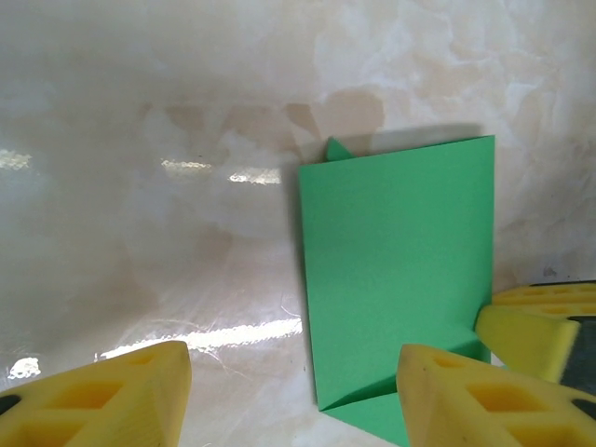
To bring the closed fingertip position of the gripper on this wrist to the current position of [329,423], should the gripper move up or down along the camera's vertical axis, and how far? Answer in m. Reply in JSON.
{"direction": "down", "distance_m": 0.049}

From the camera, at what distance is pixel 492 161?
15.9 cm

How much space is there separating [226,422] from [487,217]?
13.8cm

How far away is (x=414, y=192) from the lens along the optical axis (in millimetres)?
142

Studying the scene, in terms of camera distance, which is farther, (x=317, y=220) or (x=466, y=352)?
(x=466, y=352)

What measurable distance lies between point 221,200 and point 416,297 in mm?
92

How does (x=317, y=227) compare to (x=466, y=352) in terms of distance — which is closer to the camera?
(x=317, y=227)

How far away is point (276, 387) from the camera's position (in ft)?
0.452

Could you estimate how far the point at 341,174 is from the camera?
0.128m

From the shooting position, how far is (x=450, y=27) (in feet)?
0.458

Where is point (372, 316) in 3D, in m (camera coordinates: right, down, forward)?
(0.032, 0.036, 0.146)

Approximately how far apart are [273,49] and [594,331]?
145mm

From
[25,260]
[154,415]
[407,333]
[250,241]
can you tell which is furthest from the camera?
[407,333]

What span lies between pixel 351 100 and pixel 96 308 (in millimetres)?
105

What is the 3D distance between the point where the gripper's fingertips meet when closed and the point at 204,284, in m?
0.040

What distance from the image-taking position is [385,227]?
139mm

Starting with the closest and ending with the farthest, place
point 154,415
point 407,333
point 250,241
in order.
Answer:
1. point 154,415
2. point 250,241
3. point 407,333

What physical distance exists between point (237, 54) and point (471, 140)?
103 mm

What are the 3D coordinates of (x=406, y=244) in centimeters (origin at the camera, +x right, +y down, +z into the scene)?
(4.5, 0.7, 14.5)

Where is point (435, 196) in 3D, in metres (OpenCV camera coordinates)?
(0.058, -0.012, 0.147)

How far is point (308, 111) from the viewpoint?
121mm

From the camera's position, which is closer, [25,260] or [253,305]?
[25,260]

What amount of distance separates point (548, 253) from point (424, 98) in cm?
12.7

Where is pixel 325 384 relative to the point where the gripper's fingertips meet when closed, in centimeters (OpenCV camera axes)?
(1.2, 2.8, 5.1)

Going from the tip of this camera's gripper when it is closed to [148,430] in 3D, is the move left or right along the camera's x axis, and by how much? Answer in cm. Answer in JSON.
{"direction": "left", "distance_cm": 2.8}

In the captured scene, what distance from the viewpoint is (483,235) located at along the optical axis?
0.164 meters

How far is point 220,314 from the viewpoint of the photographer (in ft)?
0.399
